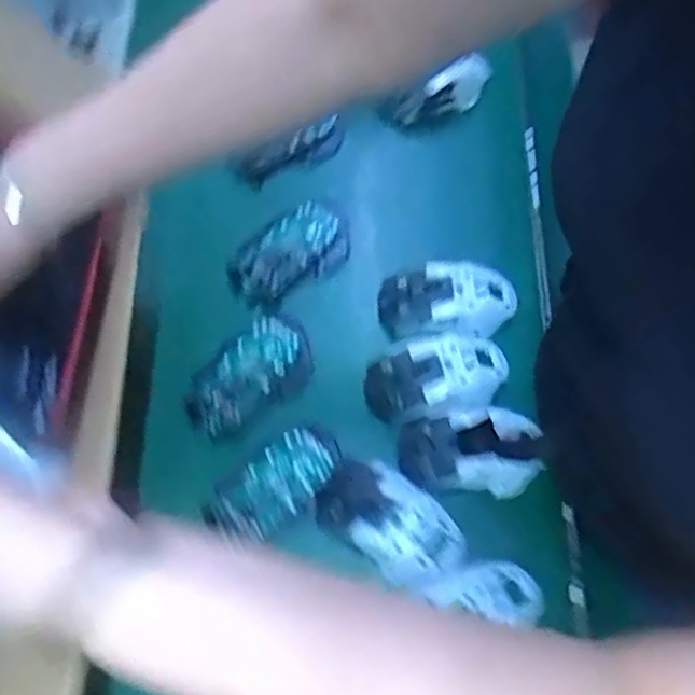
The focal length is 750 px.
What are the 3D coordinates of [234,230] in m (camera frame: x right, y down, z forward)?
(-0.102, -0.106, 0.699)

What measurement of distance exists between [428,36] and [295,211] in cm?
31.6

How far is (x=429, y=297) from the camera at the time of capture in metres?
0.609

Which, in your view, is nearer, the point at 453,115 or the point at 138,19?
the point at 453,115

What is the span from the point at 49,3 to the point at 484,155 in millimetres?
442

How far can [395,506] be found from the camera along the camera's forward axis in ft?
1.797

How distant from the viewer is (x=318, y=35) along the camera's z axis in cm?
39.8

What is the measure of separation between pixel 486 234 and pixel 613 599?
14.89 inches

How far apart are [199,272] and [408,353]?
0.212 metres

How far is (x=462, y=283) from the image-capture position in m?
0.624

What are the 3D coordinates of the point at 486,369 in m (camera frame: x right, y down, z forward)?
(0.112, 0.017, 0.598)

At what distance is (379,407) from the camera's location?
60.3cm

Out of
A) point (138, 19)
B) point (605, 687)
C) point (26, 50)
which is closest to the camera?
point (605, 687)

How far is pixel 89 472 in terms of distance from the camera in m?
0.526

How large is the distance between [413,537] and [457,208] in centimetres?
35.7

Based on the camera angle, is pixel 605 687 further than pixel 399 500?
No

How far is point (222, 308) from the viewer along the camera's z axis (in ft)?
2.354

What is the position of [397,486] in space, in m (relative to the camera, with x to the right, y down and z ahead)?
(0.037, 0.105, 0.560)

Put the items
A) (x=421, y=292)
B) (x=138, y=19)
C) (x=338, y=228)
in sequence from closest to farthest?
(x=421, y=292) → (x=338, y=228) → (x=138, y=19)

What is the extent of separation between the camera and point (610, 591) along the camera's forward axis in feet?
1.739

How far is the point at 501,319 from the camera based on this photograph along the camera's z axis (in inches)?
25.24

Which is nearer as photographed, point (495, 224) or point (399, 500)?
point (399, 500)

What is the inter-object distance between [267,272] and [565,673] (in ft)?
1.521
